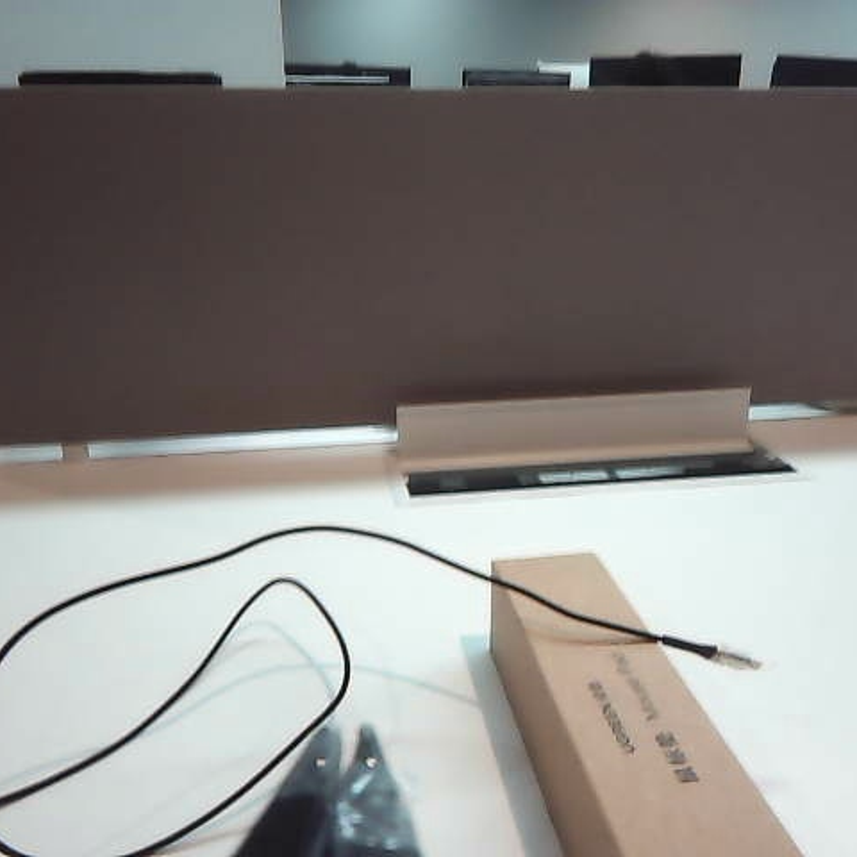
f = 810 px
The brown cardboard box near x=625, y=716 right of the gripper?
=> yes
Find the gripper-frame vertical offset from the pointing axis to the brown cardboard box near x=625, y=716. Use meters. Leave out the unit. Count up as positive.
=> -0.208
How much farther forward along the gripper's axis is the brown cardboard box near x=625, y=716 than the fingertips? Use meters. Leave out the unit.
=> 0.192
